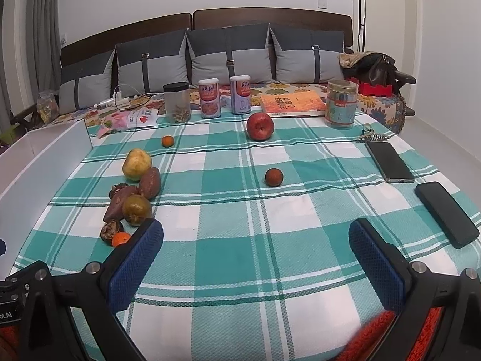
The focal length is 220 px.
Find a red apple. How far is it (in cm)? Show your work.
Position in the image: (260, 127)
Opposite edges: (260, 112), (260, 141)
Size in the image = 141 - 112 = 29 px
Real size ~ 6.8 cm
Distance from the camera = focal length * real size / size in the image = 220 * 6.8 / 29 = 51.6 cm
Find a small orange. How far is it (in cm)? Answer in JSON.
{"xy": [121, 237], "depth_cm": 25.0}
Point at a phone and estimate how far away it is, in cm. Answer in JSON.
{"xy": [389, 162], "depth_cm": 42.1}
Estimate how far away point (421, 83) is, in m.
1.879
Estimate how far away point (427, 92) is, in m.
1.830
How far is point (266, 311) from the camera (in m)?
0.194
